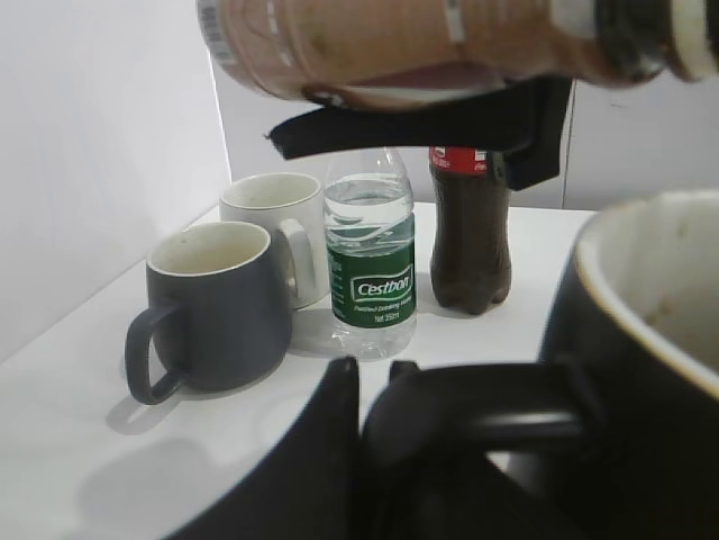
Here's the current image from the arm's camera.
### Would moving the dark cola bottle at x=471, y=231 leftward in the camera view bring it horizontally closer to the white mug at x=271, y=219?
yes

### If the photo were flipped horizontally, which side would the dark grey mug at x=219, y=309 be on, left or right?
right

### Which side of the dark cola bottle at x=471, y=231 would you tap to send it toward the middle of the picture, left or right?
right

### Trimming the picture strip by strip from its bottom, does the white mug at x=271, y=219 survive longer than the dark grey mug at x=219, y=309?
yes

